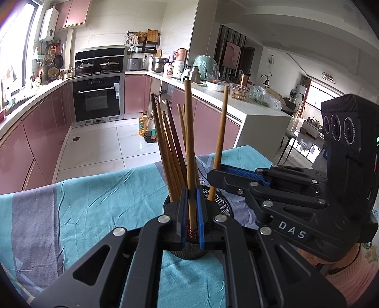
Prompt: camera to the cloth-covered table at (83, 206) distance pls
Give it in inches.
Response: 8.6

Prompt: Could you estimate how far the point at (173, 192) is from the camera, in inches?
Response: 6.7

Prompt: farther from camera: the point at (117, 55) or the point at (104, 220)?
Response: point at (117, 55)

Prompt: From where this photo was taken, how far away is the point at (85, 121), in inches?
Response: 72.0

